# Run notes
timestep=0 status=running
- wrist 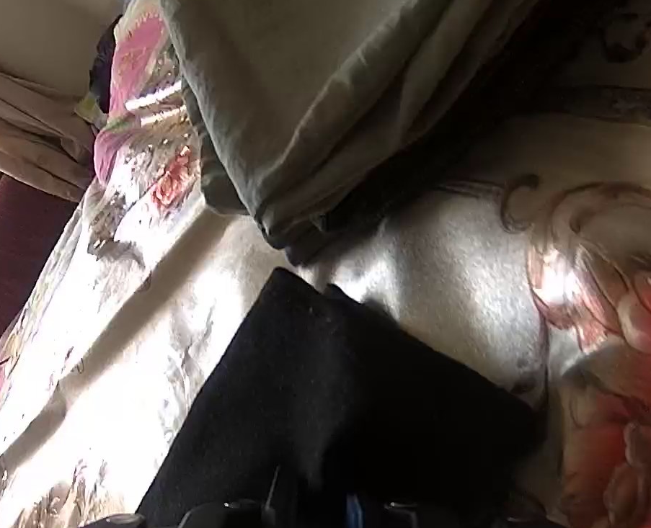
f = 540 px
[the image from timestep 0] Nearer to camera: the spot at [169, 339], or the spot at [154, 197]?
The spot at [169, 339].
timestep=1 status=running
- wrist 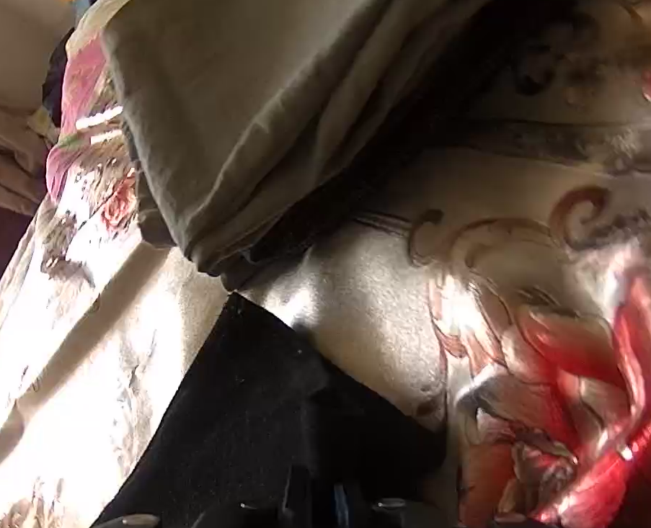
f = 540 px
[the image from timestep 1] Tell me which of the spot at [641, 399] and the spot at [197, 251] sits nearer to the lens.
The spot at [641, 399].
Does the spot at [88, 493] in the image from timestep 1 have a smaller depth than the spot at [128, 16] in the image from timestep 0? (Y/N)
Y.
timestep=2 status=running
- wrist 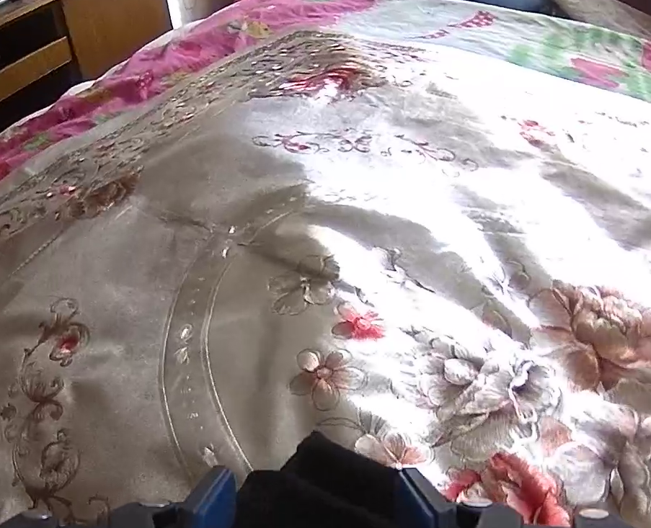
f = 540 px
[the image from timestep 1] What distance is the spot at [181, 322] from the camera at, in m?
~0.343 m.
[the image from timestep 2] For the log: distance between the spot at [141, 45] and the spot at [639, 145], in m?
~1.268 m.
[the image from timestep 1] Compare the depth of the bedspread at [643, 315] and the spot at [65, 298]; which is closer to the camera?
The bedspread at [643, 315].
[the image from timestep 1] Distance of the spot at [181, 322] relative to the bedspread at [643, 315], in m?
~0.290 m.
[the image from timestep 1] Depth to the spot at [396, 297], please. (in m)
~0.200 m.
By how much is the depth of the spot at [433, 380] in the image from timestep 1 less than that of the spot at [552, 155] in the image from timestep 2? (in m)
0.345 m.
